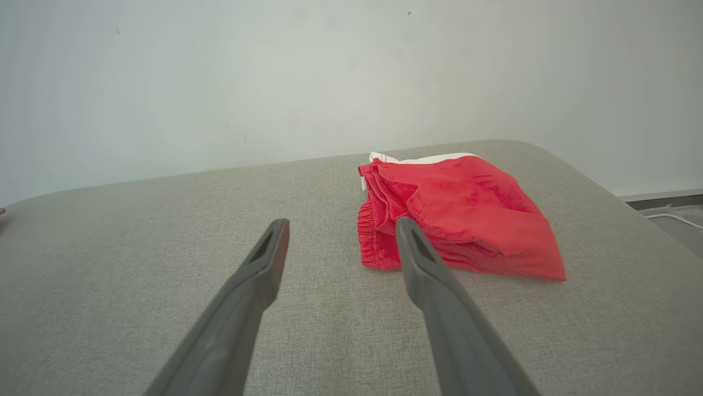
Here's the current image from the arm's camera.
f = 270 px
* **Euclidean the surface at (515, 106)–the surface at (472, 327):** 654 mm
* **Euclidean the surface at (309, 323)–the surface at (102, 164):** 744 mm
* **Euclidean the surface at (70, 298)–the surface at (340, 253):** 260 mm
